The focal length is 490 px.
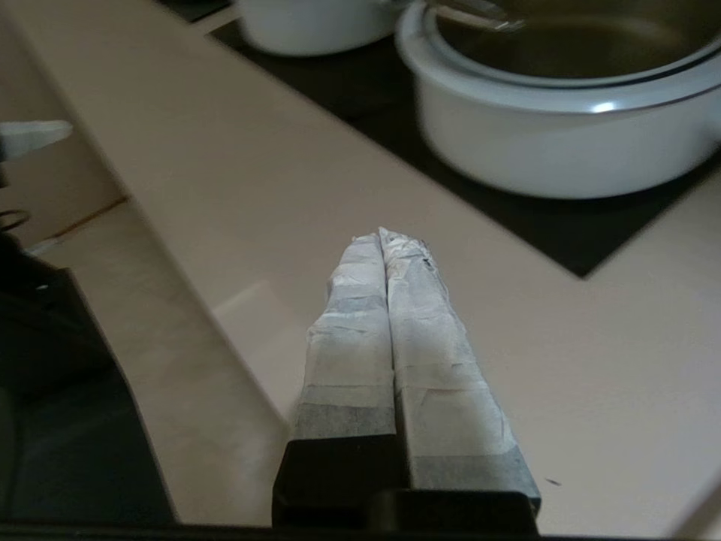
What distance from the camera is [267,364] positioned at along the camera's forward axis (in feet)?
1.331

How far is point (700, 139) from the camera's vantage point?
44.4 centimetres

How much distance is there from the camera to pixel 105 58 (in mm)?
850

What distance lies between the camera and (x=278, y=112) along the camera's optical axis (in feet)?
2.152

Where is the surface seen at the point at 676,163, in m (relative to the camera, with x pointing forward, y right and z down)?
(0.457, 0.291, -0.099)

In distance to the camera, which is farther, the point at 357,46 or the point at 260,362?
the point at 357,46

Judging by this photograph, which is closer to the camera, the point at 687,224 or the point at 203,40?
the point at 687,224

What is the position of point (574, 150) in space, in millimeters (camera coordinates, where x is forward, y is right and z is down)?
(434, 188, -106)

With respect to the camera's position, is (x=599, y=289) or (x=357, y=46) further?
(x=357, y=46)

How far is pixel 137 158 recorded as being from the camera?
640 millimetres

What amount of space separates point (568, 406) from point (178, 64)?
76.5 centimetres

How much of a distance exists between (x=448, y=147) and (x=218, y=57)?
1.584 feet

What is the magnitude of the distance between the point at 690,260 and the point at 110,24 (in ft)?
3.483

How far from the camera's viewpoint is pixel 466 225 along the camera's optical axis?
1.552 ft

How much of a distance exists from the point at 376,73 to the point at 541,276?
41.3 cm

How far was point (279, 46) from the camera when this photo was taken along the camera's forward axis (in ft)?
2.448

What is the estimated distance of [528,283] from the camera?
41.6cm

